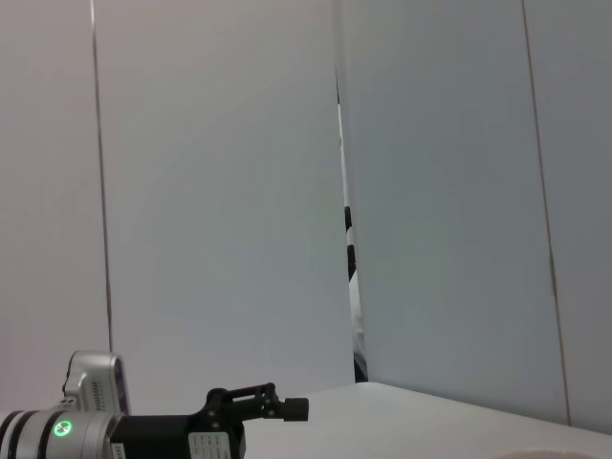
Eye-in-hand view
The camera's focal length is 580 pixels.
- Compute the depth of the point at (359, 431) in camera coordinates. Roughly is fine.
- 30 inches.
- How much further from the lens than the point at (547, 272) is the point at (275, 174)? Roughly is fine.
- 10 inches.
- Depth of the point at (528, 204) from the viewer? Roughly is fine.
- 30 inches.
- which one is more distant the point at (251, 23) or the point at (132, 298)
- The point at (251, 23).
